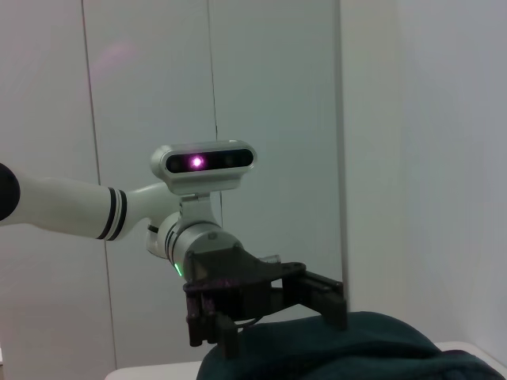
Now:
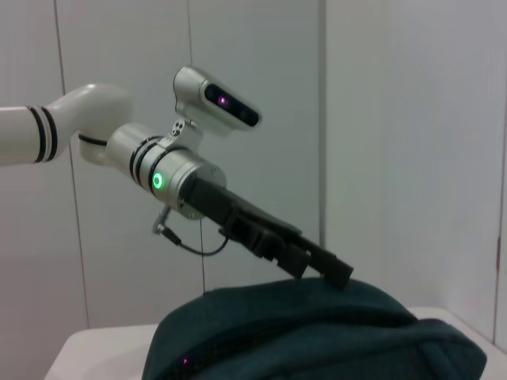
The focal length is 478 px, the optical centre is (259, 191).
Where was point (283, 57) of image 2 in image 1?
[303, 101]
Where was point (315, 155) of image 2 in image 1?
[336, 193]
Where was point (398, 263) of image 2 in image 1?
[423, 299]
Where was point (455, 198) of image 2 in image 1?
[477, 234]
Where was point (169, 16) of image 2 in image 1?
[194, 66]
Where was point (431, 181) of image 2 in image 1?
[452, 218]
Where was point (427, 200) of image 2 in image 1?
[449, 236]
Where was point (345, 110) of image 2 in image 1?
[365, 149]
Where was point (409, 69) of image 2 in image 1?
[426, 111]
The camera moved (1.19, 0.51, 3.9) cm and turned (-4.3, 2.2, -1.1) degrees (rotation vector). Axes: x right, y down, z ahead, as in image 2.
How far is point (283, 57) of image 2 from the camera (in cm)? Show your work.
Match in image 1: (303, 101)
Lens distortion: small
Without the rotation = (303, 101) rotated by (4.3, -2.2, 1.1) degrees = (287, 64)
Shift in y = 64 - 57 = 7 px, too small to triangulate
Depth by eye ≈ 121.6 cm
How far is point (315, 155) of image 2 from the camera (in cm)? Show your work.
Match in image 1: (336, 193)
Lens distortion: small
Without the rotation = (336, 193) rotated by (4.3, -2.2, 1.1) degrees = (318, 158)
Shift in x = 318 - 315 = 3 px, too small to triangulate
Depth by eye ≈ 129.2 cm
